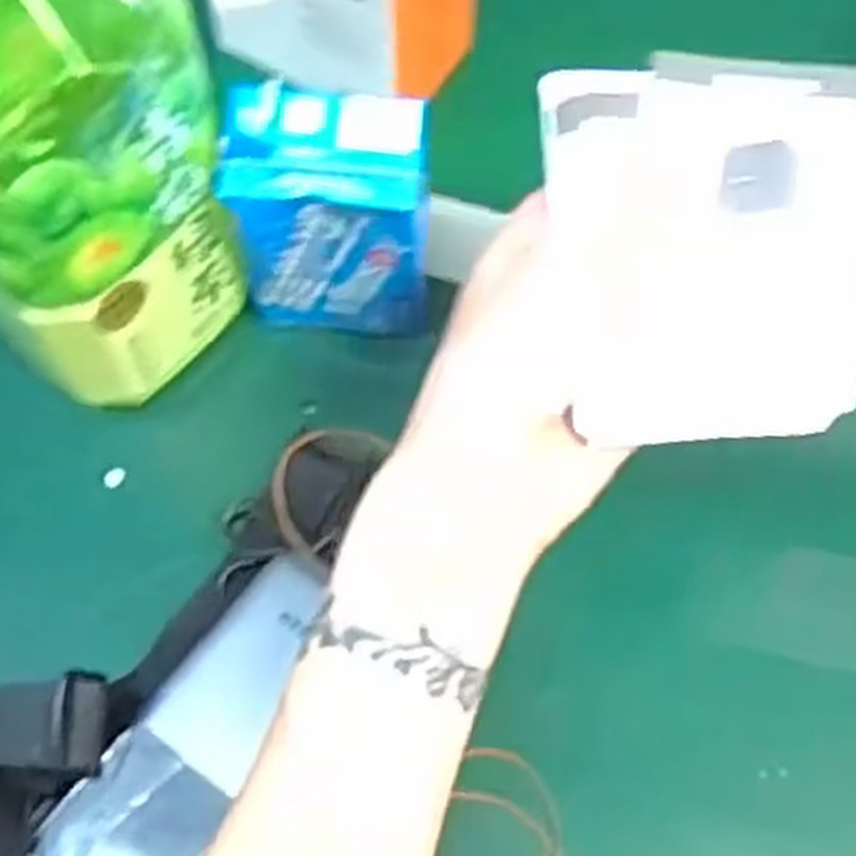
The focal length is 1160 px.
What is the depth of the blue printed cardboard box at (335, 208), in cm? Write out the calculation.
Edges: (323, 93), (323, 328)
True span: about 8.5 cm
Span in pixels = 328 - 93 = 235 px
Depth = focal length * true span / span in pixels = 1160 * 8.5 / 235 = 42.0 cm
